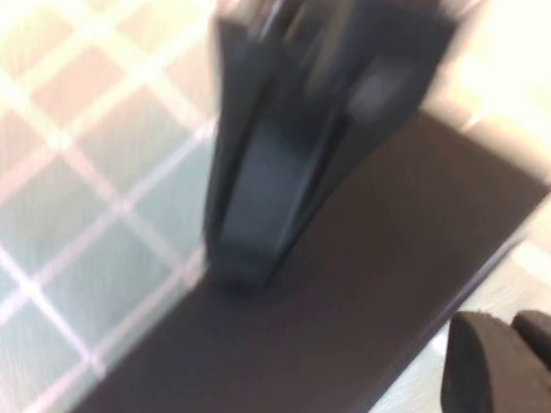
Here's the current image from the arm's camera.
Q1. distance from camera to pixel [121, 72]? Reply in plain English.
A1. The range from the camera to pixel [121, 72] is 331 mm.

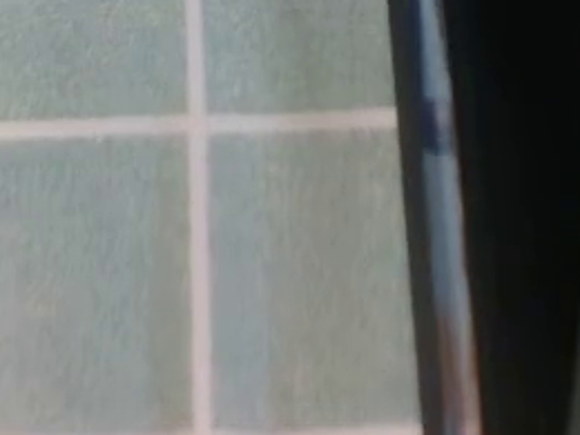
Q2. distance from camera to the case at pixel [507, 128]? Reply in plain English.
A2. The range from the camera to the case at pixel [507, 128] is 214 mm.

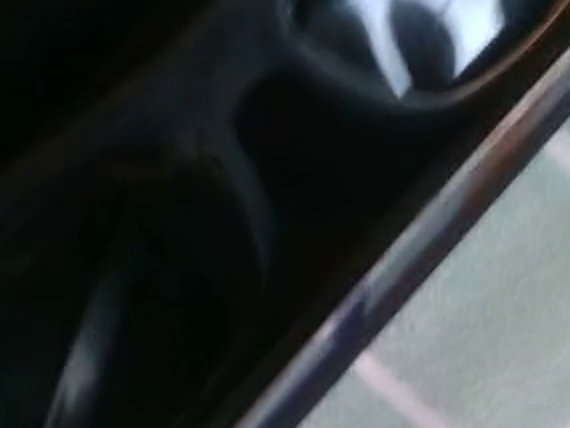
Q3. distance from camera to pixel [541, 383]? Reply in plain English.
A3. The range from the camera to pixel [541, 383] is 189 mm.

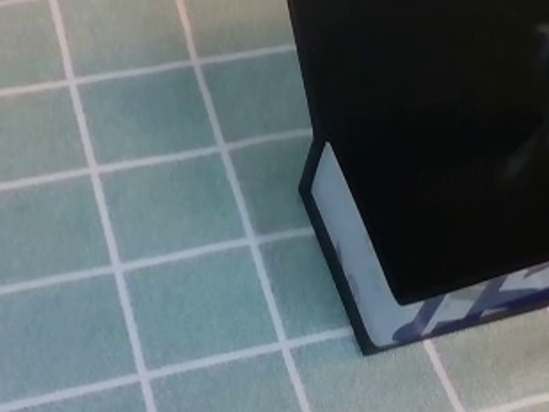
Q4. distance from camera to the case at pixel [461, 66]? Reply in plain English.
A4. The range from the camera to the case at pixel [461, 66] is 362 mm.

